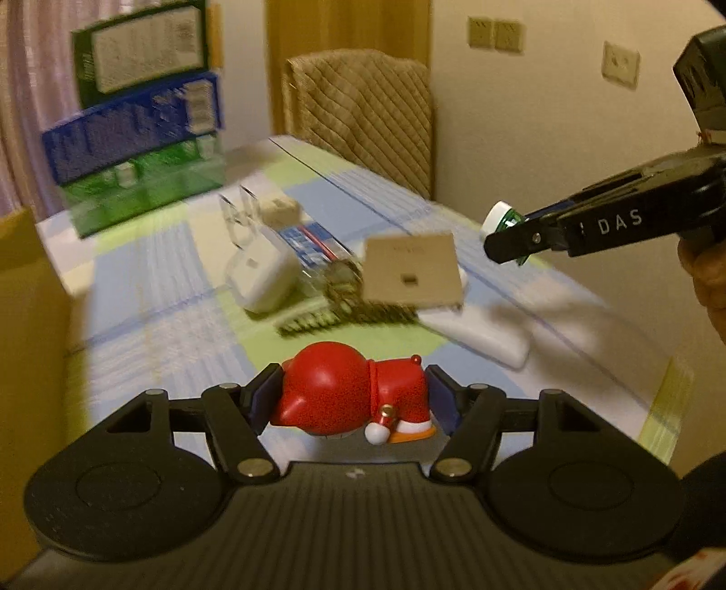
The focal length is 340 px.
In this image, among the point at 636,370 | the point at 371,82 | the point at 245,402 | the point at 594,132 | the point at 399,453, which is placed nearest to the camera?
the point at 245,402

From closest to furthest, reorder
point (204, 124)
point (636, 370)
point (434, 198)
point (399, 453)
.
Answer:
point (399, 453) → point (636, 370) → point (204, 124) → point (434, 198)

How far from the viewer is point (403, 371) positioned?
13.5cm

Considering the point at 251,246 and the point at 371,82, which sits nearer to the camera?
the point at 251,246

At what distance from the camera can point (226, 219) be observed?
16.53 inches

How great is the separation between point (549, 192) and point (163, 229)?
0.837 m

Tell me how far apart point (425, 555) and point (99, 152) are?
21.01 inches

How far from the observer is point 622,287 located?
2.122 feet

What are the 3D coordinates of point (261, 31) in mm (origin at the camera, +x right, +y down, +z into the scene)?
(-205, -559, 565)

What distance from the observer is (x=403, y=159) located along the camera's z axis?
0.868 metres

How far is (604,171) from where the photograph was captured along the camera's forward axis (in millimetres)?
586

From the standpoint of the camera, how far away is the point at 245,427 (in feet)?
0.249

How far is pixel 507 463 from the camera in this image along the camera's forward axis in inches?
2.29

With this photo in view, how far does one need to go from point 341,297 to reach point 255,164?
419mm

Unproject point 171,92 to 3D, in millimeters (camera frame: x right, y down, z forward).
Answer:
(-256, -271, 364)

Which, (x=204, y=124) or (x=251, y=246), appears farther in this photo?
(x=204, y=124)

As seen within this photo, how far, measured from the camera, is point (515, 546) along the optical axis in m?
0.038

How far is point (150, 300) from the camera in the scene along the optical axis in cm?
29.9

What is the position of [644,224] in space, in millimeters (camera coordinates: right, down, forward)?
(109, -24, 92)

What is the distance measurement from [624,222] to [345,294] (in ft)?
0.711

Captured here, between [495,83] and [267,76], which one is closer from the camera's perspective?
[267,76]

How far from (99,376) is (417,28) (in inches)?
40.88

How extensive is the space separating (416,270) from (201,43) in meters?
0.426
